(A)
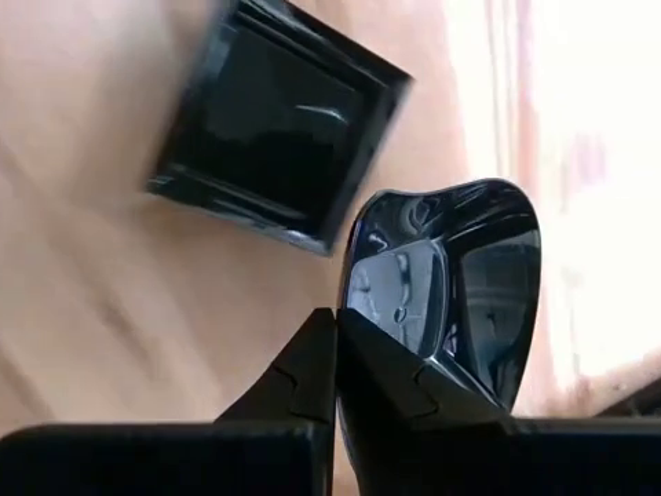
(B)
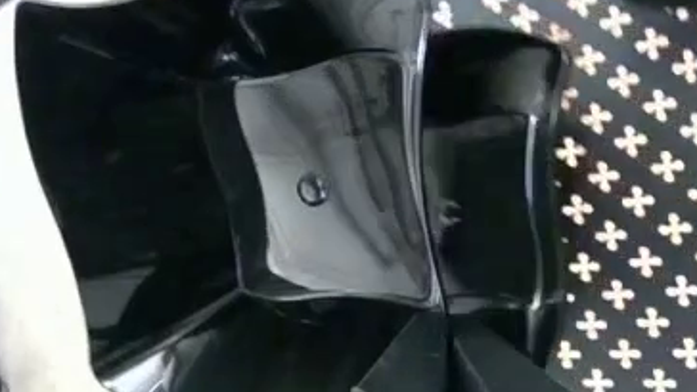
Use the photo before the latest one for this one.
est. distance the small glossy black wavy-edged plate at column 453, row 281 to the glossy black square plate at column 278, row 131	7.0 cm
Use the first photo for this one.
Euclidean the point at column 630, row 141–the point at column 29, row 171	23.8 cm
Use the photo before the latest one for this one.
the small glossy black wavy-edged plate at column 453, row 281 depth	12.9 cm
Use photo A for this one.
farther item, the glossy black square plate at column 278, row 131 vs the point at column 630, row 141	the point at column 630, row 141
